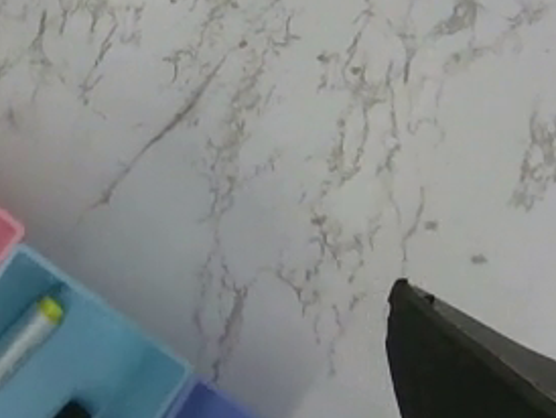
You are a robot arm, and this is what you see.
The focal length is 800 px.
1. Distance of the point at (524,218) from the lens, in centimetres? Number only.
39.8
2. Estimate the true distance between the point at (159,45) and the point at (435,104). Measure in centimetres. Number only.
13.4
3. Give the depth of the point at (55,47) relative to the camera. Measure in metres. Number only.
0.332
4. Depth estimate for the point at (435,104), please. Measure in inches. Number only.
15.3
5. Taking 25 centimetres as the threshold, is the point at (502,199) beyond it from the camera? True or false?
true
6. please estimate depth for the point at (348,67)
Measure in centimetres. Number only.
37.5
